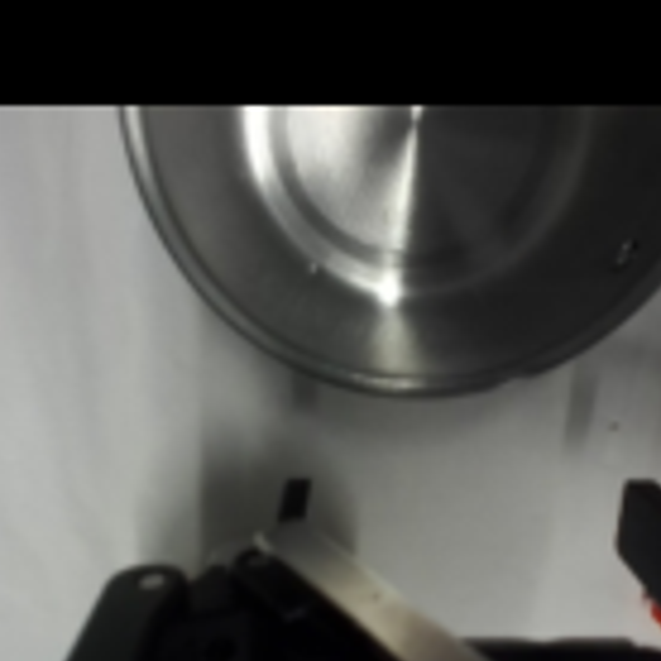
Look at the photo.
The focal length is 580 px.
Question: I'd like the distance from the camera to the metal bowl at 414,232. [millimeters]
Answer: 180

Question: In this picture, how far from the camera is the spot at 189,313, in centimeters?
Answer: 19.4

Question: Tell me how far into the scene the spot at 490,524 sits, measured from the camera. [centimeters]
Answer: 19.9

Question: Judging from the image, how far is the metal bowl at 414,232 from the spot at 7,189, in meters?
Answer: 0.127

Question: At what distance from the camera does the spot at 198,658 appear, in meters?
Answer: 0.092

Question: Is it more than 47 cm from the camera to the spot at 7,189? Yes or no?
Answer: No

